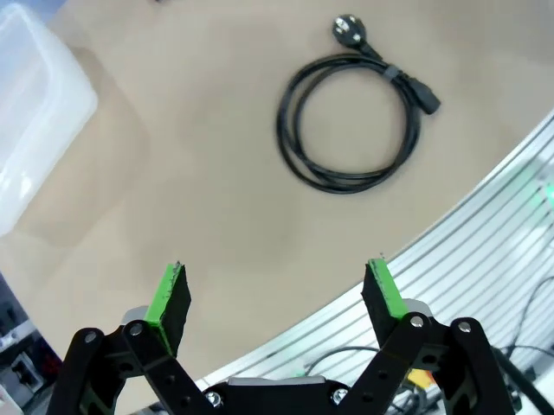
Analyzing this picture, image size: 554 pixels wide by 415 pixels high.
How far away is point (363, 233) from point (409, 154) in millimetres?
106

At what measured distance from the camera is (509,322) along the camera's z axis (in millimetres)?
510

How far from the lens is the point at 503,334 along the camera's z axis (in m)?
0.52

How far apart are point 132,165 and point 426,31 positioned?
40.7 centimetres

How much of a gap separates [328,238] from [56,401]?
0.32 meters

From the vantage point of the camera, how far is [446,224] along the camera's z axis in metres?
0.49

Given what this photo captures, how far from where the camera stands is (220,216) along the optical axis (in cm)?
36.5

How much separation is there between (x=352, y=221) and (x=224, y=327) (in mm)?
211

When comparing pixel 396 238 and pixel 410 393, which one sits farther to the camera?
pixel 410 393

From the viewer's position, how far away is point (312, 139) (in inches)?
13.59

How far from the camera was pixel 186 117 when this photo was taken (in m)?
0.35

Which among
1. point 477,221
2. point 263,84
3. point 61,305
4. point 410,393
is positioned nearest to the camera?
point 263,84

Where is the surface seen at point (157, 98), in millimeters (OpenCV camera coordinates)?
(-147, -140, 350)

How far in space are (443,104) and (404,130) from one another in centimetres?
6.5

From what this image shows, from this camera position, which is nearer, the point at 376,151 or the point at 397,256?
the point at 376,151

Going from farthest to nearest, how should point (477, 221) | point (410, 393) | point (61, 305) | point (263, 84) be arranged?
point (410, 393) → point (477, 221) → point (61, 305) → point (263, 84)

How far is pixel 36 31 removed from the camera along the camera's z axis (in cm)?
23.2

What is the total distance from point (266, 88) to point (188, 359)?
37.2 cm

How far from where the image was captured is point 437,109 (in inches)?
12.95

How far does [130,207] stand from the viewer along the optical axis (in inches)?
14.62

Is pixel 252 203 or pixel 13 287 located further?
pixel 13 287

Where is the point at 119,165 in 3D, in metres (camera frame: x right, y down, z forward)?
(-0.202, -0.060, 0.365)

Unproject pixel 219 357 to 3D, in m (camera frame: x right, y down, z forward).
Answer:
(-0.078, 0.199, 0.394)
